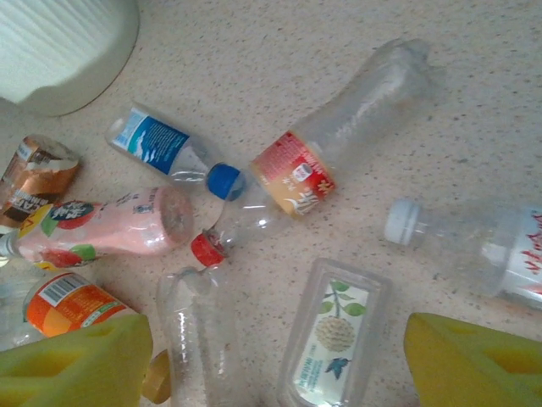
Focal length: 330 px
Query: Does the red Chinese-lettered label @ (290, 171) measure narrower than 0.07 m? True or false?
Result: true
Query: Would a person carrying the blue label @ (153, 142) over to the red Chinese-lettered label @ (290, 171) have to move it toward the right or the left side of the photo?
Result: right
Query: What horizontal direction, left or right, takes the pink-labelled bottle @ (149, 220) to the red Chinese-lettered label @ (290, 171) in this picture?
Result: right
